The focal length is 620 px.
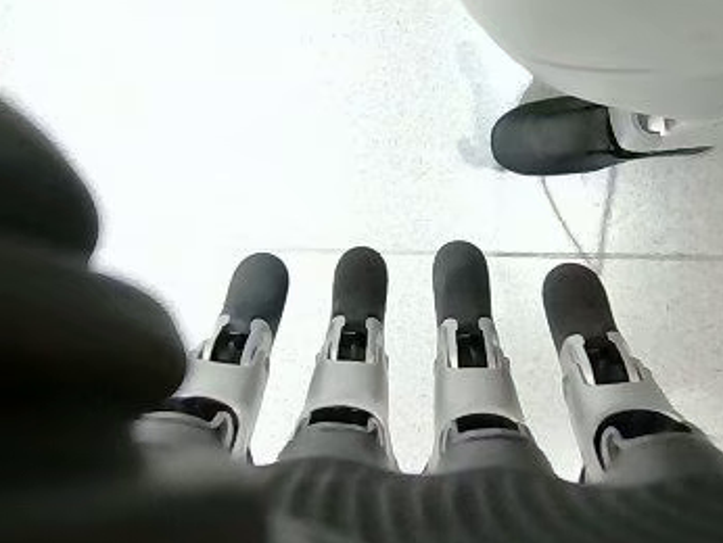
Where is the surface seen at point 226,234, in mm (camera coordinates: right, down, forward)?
(-137, -37, 634)

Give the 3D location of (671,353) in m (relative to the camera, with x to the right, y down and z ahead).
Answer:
(0.253, 0.067, 0.505)

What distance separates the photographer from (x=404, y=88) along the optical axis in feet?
1.837

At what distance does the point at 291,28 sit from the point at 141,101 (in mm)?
176

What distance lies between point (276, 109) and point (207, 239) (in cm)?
15.0

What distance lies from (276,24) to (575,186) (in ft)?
1.015

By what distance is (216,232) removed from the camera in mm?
637

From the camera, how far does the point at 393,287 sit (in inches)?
23.10

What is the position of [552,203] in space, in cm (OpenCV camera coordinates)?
(16.2, -5.8, 53.0)

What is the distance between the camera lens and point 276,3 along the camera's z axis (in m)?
0.581

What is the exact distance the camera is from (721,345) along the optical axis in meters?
0.497

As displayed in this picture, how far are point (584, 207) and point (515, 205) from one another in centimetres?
5.7

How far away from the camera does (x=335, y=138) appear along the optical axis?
586mm

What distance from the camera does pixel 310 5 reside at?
0.573 metres

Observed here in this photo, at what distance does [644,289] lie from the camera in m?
0.512

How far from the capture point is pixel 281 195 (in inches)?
24.02
